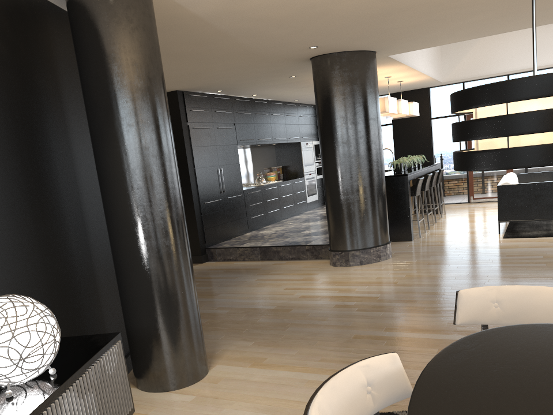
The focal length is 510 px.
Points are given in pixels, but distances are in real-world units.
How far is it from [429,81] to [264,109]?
11.4 feet

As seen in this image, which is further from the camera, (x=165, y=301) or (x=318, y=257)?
(x=318, y=257)

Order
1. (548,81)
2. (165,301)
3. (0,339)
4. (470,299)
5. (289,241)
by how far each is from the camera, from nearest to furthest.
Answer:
(548,81) → (0,339) → (470,299) → (165,301) → (289,241)

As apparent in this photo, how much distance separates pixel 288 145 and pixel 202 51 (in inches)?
262

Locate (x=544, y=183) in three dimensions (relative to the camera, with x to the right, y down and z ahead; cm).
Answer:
(394, -35, 750)

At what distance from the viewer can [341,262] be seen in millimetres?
6842

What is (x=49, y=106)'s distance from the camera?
133 inches

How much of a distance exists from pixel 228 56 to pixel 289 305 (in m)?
2.93

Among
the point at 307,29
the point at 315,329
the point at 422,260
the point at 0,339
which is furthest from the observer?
the point at 422,260

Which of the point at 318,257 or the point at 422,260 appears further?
the point at 318,257

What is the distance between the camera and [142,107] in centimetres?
339

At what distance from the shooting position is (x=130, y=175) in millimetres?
3383

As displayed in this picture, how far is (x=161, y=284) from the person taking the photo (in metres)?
3.47

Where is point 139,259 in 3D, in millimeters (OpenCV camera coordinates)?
(-924, 351, 3435)

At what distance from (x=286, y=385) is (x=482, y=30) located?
16.3ft

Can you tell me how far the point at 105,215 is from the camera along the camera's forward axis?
3534 millimetres

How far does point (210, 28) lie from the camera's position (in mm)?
4760

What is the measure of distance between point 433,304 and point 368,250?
207 cm

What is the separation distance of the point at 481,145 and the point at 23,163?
2484 millimetres

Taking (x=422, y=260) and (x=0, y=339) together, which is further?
(x=422, y=260)

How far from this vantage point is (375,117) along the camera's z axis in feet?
22.3

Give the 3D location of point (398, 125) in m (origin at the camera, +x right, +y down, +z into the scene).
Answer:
(2.92, -1.95, 12.43)

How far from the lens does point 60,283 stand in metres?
3.19
